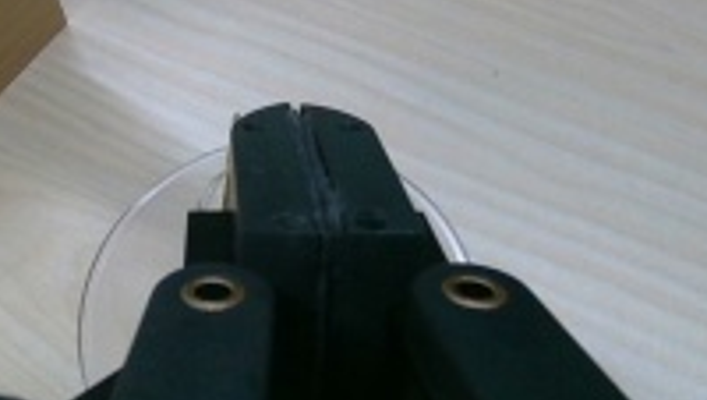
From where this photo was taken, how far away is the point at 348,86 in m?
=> The distance from the camera to the point at 348,86 is 0.280 m.
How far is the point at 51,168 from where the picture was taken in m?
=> Looking through the camera, the point at 51,168 is about 0.257 m away.
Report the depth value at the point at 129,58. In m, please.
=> By my estimate, the point at 129,58 is 0.282 m from the camera.
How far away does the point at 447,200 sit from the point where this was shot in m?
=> The camera depth at the point at 447,200 is 0.258 m.
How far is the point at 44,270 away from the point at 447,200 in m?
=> From the point at 44,270 to the point at 447,200 it is 0.132 m.
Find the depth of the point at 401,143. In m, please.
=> Looking through the camera, the point at 401,143 is about 0.268 m away.
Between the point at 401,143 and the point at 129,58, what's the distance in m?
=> A string stretched from the point at 401,143 to the point at 129,58 would measure 0.108 m.
